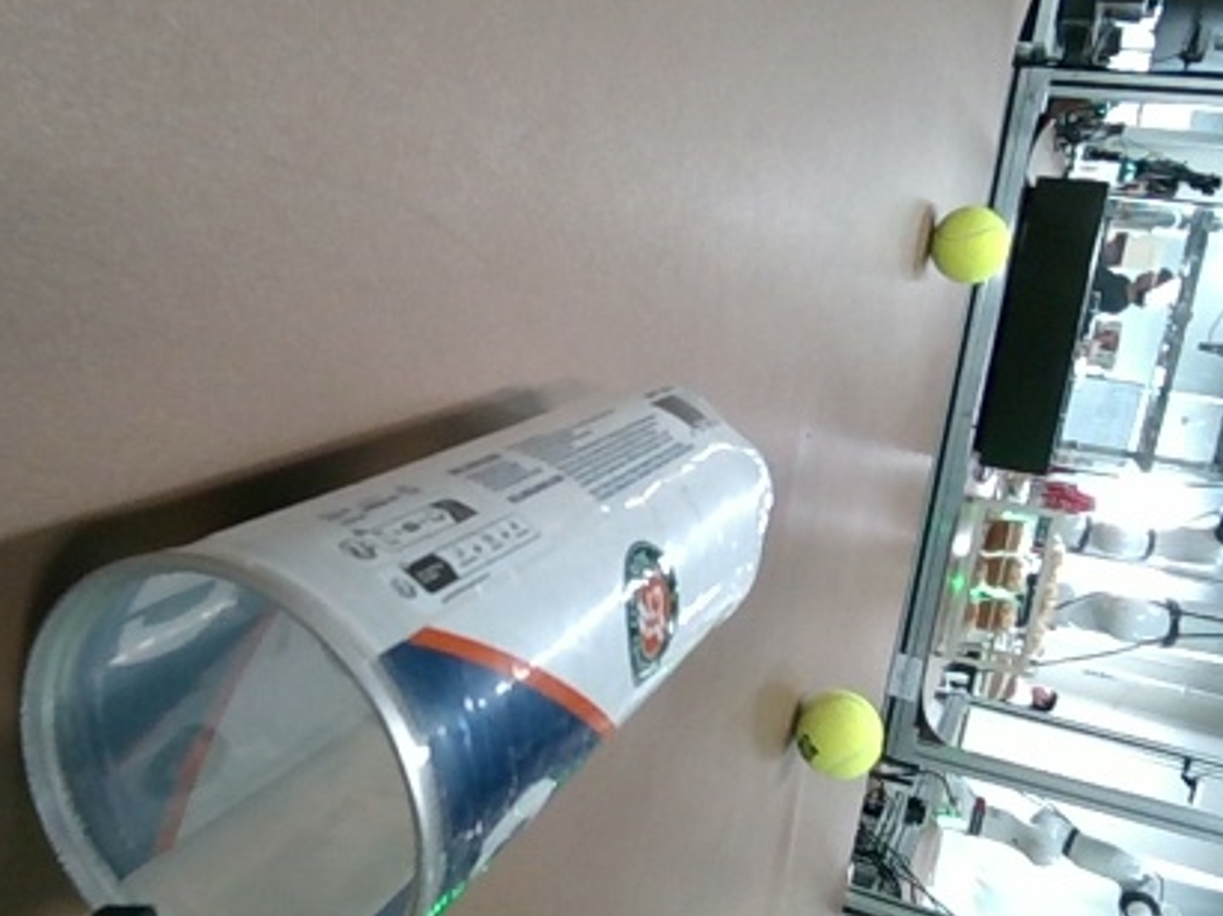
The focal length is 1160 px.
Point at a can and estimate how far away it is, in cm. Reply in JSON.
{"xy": [299, 718], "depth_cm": 24.3}
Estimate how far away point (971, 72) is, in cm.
105.2
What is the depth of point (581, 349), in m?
0.36
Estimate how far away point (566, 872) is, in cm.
45.6
